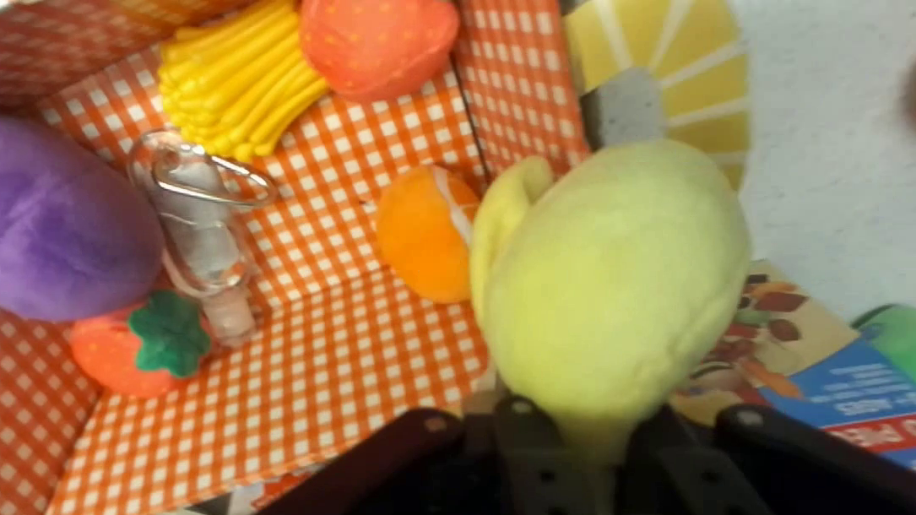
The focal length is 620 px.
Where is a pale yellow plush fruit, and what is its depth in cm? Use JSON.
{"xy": [609, 262], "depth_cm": 11.7}
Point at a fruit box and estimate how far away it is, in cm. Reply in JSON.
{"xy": [61, 461], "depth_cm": 27.3}
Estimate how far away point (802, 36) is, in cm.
27.6
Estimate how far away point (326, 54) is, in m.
0.210
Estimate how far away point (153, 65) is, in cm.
24.4
